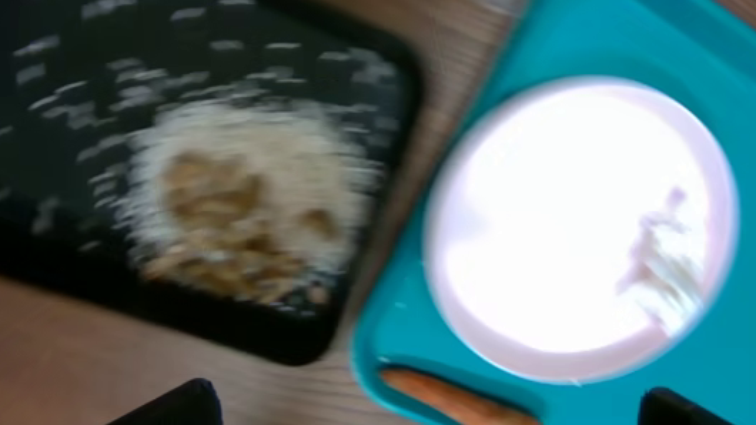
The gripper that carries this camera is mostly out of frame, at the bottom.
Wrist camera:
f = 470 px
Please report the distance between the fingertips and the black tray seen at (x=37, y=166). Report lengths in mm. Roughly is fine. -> 282
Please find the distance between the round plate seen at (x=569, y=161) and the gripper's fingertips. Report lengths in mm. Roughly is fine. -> 213
